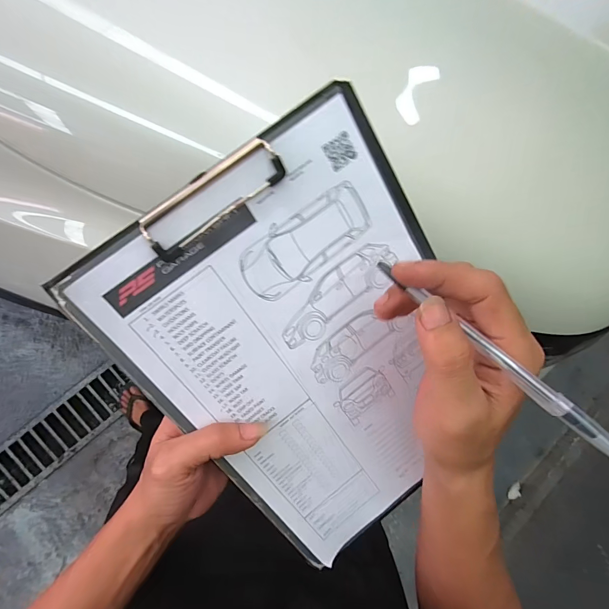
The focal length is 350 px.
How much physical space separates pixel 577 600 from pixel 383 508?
4.964 ft

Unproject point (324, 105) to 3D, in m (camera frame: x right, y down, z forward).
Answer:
(0.012, -0.127, 0.238)

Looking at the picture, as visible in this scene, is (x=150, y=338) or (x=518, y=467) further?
(x=518, y=467)

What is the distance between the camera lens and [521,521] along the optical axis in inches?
56.13

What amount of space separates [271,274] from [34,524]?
5.271ft

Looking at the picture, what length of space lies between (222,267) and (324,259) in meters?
0.073

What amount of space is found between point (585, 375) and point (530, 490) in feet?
1.939

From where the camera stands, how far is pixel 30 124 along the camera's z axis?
319 millimetres

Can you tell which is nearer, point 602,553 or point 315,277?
point 315,277

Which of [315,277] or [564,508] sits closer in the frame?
[315,277]

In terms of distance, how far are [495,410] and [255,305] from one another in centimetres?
16.0

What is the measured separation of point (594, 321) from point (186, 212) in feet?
1.866

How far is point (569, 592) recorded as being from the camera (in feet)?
4.028

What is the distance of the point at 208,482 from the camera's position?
0.273m

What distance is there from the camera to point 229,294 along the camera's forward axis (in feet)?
0.782

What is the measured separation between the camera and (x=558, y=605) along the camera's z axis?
1238 mm

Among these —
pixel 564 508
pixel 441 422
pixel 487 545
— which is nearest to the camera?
pixel 441 422

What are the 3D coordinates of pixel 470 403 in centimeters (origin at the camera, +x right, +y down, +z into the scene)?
(8.8, 5.3, 18.8)

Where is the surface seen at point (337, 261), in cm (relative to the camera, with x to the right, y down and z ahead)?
(2.4, -3.1, 26.0)

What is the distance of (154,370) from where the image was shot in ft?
0.755

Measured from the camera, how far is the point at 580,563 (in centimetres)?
123.8

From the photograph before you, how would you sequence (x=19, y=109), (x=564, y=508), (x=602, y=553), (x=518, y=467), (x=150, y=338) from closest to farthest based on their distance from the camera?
(x=150, y=338) < (x=19, y=109) < (x=602, y=553) < (x=564, y=508) < (x=518, y=467)

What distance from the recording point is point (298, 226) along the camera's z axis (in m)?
0.248
